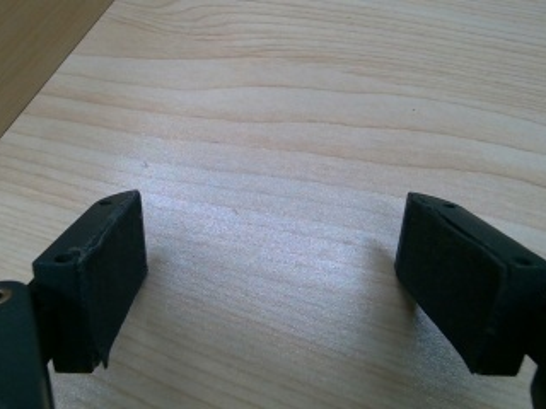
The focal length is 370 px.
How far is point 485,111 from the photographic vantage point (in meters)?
0.137

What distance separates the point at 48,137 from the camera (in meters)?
0.119

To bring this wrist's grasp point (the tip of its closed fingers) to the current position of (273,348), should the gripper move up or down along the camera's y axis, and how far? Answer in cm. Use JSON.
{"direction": "down", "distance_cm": 3.0}

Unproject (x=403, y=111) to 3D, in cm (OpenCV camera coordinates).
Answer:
(4.5, -3.3, 13.4)

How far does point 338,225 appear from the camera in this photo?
11.1 cm

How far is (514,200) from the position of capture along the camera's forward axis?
0.120 metres

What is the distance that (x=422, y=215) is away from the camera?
8.4cm

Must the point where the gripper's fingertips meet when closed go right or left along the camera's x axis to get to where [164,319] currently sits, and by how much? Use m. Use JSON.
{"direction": "left", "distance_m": 0.027}

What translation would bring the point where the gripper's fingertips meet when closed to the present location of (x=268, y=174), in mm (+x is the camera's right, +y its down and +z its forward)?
(-1, -16, 5)

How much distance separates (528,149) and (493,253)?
0.083 meters

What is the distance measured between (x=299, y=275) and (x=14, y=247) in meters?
0.081

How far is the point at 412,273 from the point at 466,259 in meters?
0.021

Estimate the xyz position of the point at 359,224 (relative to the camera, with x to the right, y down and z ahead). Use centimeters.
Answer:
(2.5, 0.6, 11.2)

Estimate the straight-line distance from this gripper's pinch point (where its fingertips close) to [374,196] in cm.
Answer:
3.3

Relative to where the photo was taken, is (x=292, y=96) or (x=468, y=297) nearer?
(x=468, y=297)

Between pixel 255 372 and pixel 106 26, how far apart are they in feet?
0.469

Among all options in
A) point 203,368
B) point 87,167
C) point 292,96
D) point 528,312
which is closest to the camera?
point 528,312

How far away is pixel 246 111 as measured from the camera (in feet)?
0.425

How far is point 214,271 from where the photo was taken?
0.332 feet

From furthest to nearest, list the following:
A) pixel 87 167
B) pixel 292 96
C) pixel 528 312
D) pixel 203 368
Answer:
pixel 292 96
pixel 87 167
pixel 203 368
pixel 528 312

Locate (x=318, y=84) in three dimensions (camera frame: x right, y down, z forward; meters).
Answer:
(0.016, -0.044, 0.138)

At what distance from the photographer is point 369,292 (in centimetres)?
10.2

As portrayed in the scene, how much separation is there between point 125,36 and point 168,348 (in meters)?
0.121

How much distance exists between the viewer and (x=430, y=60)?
14.8 centimetres

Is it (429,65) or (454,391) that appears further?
(429,65)

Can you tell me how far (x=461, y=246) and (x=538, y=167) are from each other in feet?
0.252

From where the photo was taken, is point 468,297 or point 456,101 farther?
point 456,101
